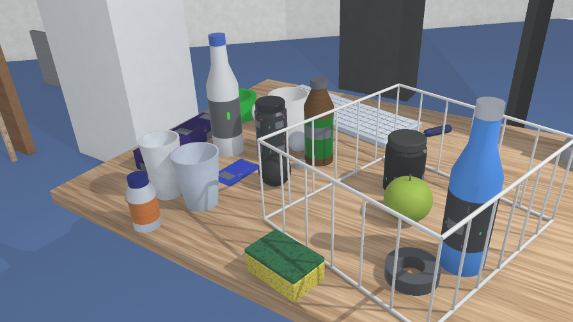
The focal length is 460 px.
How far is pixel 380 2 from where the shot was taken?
2.580m

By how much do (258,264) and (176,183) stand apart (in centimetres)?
25.2

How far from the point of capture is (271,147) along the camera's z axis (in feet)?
2.075

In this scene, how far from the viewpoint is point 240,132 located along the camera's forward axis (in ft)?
2.971

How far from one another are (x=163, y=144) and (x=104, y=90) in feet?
4.381

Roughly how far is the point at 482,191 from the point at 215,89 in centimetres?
49.9

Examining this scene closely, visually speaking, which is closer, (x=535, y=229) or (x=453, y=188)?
(x=453, y=188)

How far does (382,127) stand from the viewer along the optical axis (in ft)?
3.155

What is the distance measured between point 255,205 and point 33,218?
145.3 centimetres

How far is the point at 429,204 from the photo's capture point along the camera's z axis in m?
0.677

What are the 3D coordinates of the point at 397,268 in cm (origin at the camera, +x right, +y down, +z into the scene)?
(14.2, 13.7, 59.4)

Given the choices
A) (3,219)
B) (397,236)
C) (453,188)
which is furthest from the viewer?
(3,219)

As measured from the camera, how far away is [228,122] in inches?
34.47

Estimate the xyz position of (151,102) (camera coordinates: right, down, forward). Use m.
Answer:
(-0.584, -0.254, 2.015)

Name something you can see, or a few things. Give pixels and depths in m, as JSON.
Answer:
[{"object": "card", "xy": [236, 172], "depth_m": 0.856}, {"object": "bottle", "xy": [224, 100], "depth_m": 0.853}, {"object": "cup", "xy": [197, 175], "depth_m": 0.708}]

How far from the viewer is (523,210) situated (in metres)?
0.722

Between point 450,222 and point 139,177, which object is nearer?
point 450,222

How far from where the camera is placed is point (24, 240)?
1.723 m
